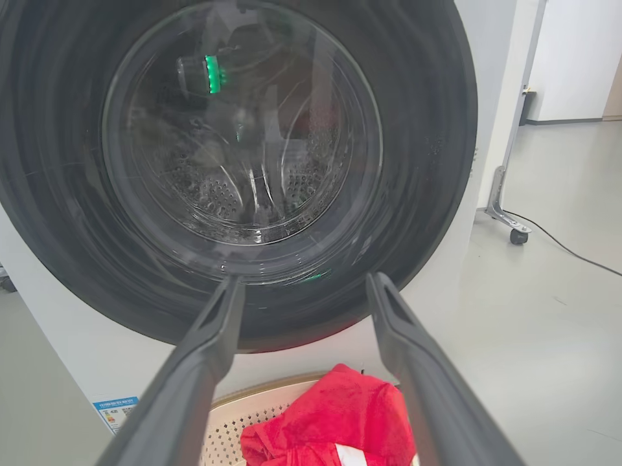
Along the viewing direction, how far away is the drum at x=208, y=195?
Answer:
roughly 362mm
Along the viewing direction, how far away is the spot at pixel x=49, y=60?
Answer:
roughly 234mm
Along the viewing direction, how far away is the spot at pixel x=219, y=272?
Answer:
roughly 369mm
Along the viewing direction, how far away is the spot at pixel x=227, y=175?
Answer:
roughly 358mm
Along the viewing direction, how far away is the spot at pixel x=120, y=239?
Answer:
roughly 312mm
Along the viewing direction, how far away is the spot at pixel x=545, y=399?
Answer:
roughly 536mm
